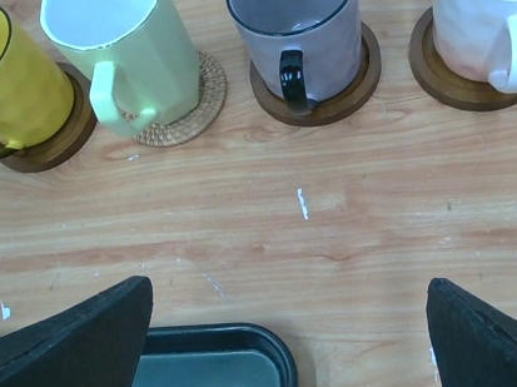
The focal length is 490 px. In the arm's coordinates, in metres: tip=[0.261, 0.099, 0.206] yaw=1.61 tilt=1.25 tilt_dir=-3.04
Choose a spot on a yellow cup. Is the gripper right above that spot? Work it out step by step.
Yellow cup: pixel (24, 87)
Going straight down, the gripper lands at: (350, 362)
Error right in the picture ≈ -0.239 m
Error up in the picture ≈ 0.202 m
Picture right, in the arm's axes = (cos(yaw), sin(yaw)) = (cos(1.61), sin(1.61)) = (-0.039, 0.999)
Picture up, in the arm's axes = (-sin(yaw), cos(yaw)) = (-0.999, -0.039)
Move = error right × picture right + error up × picture up = -0.239 × (-0.039, 0.999) + 0.202 × (-0.999, -0.039) = (-0.192, -0.247) m
New position = tip + move = (0.261, 0.099) + (-0.192, -0.247) = (0.069, -0.148) m
Length of the move = √((-0.192)² + (-0.247)²) = 0.313 m
Lined up (within 0.02 m)? 0.313 ≥ 0.02, so no
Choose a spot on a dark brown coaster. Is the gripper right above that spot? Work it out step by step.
Dark brown coaster: pixel (452, 89)
Going straight down, the gripper lands at: (350, 362)
Error right in the picture ≈ 0.086 m
Error up in the picture ≈ 0.198 m
Picture right, in the arm's axes = (cos(yaw), sin(yaw)) = (cos(1.61), sin(1.61)) = (-0.039, 0.999)
Picture up, in the arm's axes = (-sin(yaw), cos(yaw)) = (-0.999, -0.039)
Move = error right × picture right + error up × picture up = 0.086 × (-0.039, 0.999) + 0.198 × (-0.999, -0.039) = (-0.201, 0.078) m
New position = tip + move = (0.261, 0.099) + (-0.201, 0.078) = (0.060, 0.177) m
Length of the move = √((-0.201)² + 0.078²) = 0.216 m
Lined up (within 0.02 m)? 0.216 ≥ 0.02, so no
